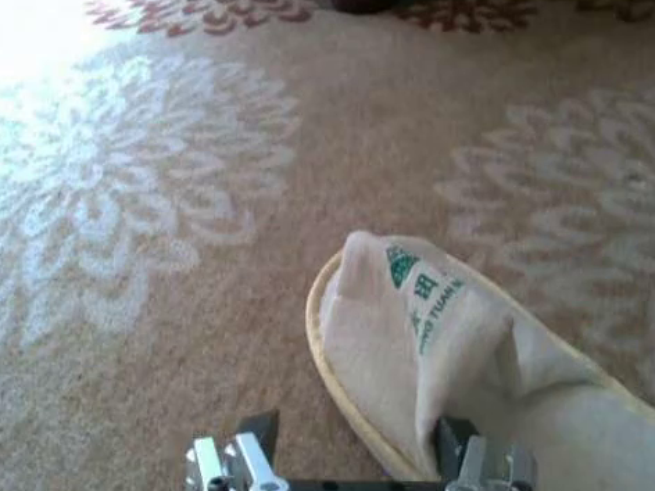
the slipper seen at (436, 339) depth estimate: 20.8 centimeters
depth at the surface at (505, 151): 38.7 centimeters
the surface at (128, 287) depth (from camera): 30.3 centimeters
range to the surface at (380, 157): 39.4 centimeters
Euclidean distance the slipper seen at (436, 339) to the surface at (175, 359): 14.8 centimeters
